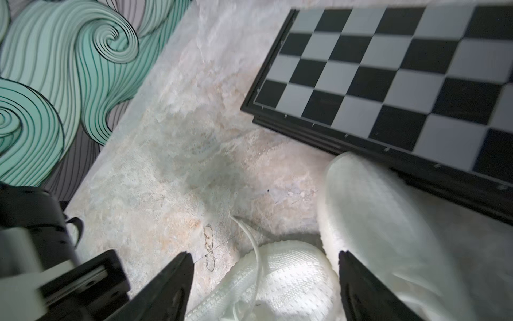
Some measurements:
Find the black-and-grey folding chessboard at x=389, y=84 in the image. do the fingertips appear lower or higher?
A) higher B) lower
B) lower
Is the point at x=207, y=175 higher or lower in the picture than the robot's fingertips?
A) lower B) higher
B) higher
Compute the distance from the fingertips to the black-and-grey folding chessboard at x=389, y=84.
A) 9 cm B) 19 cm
B) 19 cm
